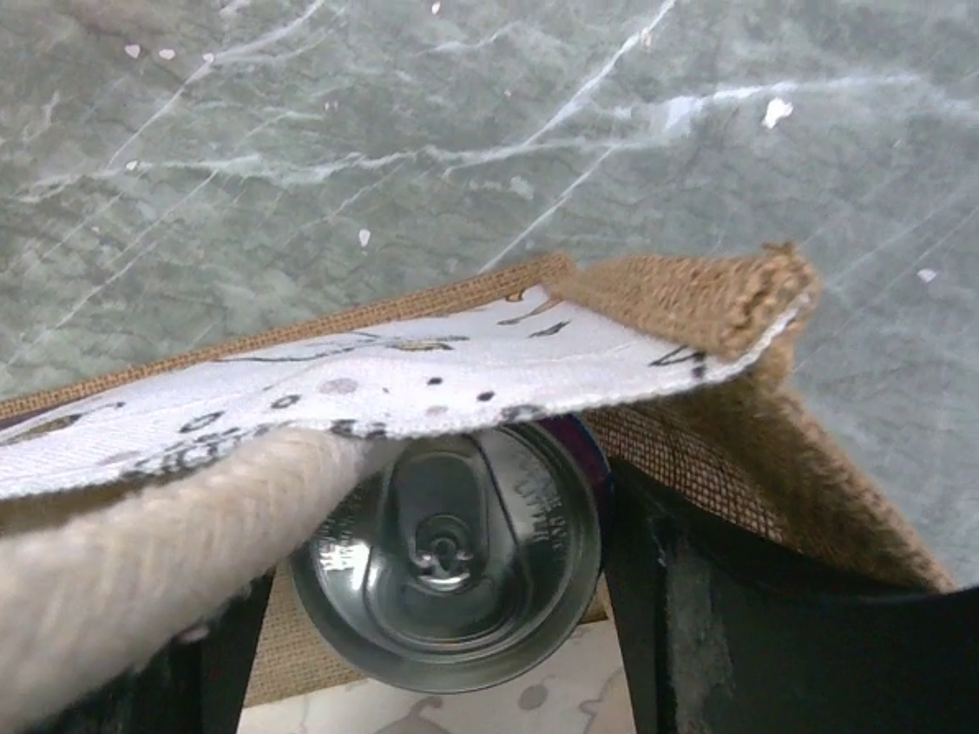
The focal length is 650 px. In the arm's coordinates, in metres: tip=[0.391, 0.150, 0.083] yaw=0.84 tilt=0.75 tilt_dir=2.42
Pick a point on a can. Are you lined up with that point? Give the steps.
Can: at (450, 573)
Spot straight below the gripper: (452, 462)
Offset right in the image ≈ 0.001 m
Offset up in the image ≈ -0.013 m
Image right, in the arm's axes = (cos(yaw), sin(yaw)) = (cos(0.84), sin(0.84)) = (0.667, 0.745)
Image up, in the arm's axes = (-sin(yaw), cos(yaw)) = (-0.745, 0.667)
Move = offset right · image right + offset up · image up = 0.001 · (0.667, 0.745) + (-0.013) · (-0.745, 0.667) = (0.010, -0.008) m
Goal = tip + move = (0.391, 0.150) + (0.010, -0.008) = (0.401, 0.142) m
Length of the move = √(0.010² + (-0.008)²) = 0.013 m
Lined up (within 0.02 m)? 0.013 < 0.02, so yes
